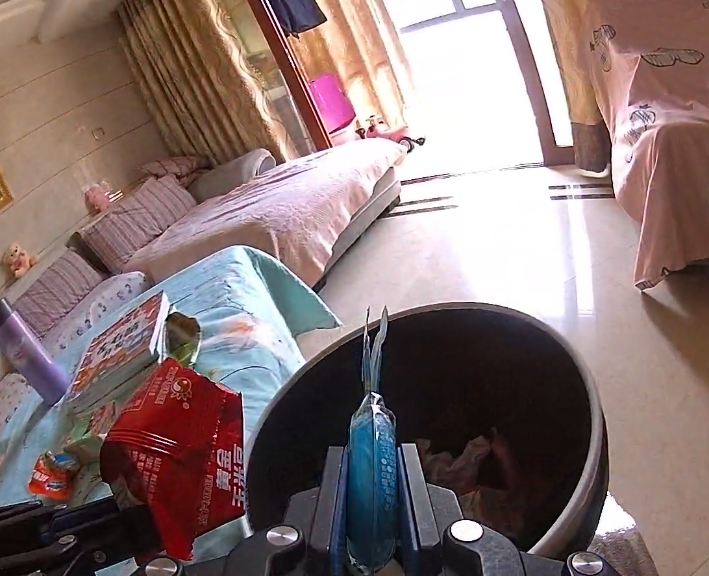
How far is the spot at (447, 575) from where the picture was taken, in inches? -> 2.4 inches
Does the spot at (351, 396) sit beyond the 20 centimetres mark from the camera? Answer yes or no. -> Yes
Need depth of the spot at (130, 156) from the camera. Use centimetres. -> 252.2 centimetres
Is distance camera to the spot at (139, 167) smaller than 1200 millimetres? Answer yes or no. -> No
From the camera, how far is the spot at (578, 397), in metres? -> 0.171 metres
